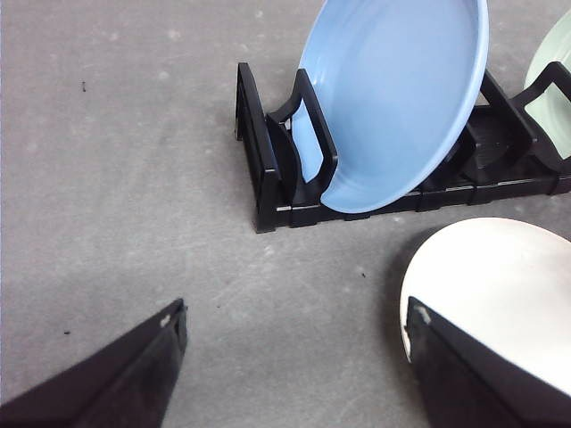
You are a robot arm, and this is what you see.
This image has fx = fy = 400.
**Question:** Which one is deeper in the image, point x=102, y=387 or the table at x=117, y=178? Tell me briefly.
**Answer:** Probably the table at x=117, y=178.

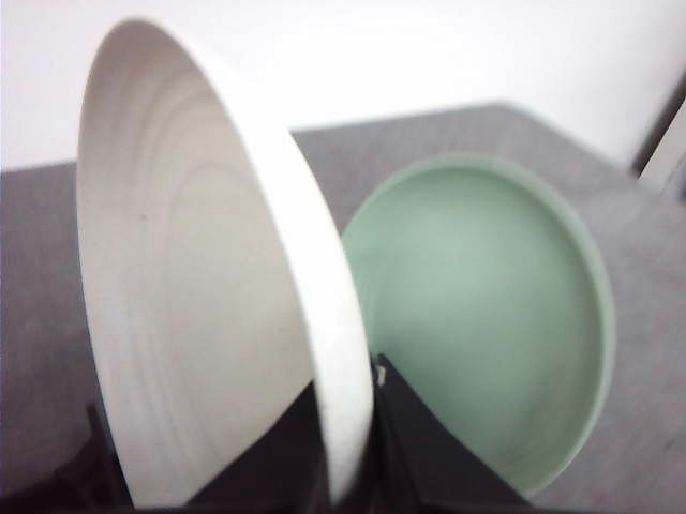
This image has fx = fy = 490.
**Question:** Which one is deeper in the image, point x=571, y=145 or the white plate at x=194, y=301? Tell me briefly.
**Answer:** Probably point x=571, y=145.

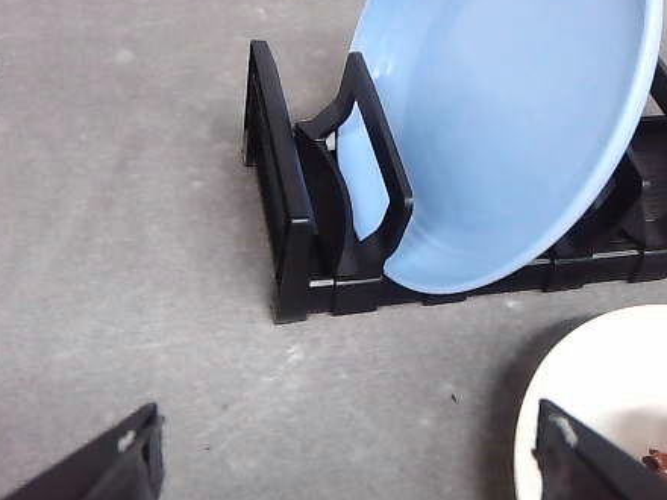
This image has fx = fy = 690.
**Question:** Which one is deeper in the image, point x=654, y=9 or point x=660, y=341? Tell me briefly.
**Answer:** Probably point x=660, y=341.

